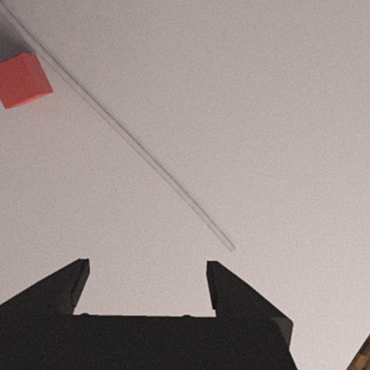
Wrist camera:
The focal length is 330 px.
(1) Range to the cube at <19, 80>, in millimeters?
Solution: 241 mm
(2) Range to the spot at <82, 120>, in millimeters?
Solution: 285 mm
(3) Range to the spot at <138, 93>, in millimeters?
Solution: 281 mm
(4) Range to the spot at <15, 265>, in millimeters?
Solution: 327 mm
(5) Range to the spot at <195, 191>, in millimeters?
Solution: 315 mm
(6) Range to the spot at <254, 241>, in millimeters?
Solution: 337 mm
